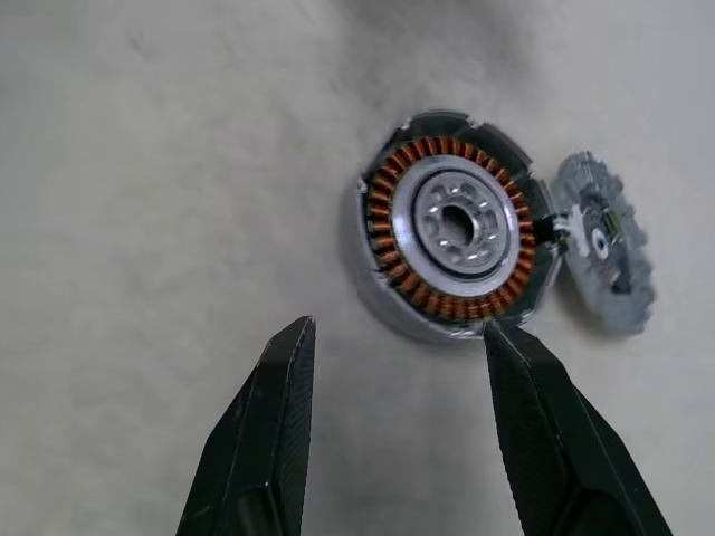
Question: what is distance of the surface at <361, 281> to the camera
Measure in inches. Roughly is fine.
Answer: About 7 in

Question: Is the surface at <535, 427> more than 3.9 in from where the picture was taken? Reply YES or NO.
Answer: NO

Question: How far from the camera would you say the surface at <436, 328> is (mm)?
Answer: About 163 mm

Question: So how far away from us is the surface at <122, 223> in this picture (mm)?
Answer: About 144 mm

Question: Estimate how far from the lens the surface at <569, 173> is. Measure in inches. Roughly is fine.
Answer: About 8 in

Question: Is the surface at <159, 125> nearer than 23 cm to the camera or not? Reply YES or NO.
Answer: YES

